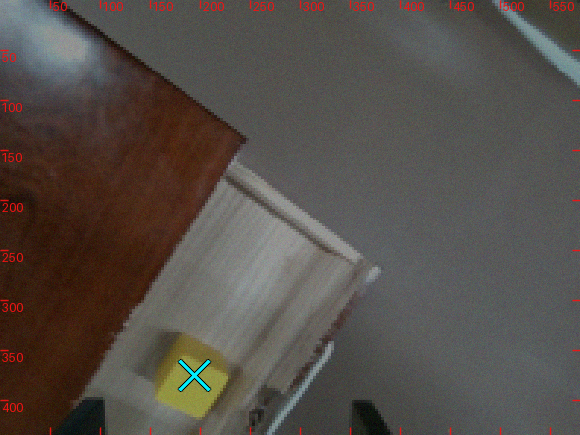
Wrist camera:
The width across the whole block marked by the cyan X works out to 62 mm.
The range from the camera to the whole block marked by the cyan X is 365 mm.
